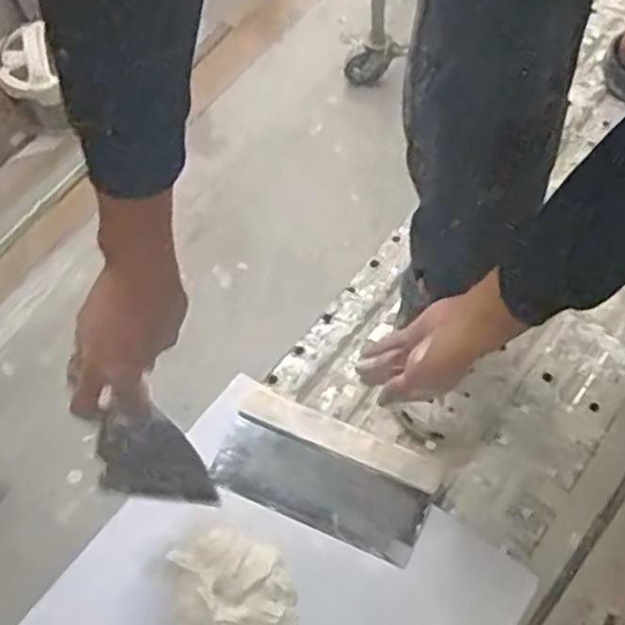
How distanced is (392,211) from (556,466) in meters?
1.605

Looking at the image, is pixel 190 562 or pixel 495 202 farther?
pixel 190 562

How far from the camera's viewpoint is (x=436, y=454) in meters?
0.801

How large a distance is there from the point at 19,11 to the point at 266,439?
183.1 cm

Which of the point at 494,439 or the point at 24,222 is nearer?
the point at 494,439

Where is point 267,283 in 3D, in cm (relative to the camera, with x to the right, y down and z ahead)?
(-12.0, -8.6, 213.8)

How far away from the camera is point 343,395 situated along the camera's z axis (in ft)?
2.736

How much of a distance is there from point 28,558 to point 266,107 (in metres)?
1.428

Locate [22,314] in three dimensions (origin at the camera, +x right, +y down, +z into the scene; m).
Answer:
(-0.753, 0.008, 1.972)

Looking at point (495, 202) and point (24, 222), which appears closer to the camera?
point (495, 202)

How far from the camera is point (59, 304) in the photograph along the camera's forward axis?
1985 millimetres

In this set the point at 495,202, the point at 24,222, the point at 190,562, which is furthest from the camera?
the point at 24,222

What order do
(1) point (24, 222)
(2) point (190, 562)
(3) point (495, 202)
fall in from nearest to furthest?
(3) point (495, 202), (2) point (190, 562), (1) point (24, 222)

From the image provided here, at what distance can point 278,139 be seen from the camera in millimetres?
2251

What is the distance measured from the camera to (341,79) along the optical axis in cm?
234.9

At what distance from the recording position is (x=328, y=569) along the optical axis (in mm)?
738

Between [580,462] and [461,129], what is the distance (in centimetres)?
45.8

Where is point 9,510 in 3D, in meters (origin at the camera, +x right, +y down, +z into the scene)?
(-0.693, 0.467, 1.731)

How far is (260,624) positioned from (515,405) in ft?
1.240

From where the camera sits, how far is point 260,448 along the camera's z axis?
814mm

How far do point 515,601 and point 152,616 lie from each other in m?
0.383

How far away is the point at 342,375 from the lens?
0.859 m

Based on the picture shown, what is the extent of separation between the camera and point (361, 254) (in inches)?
88.97
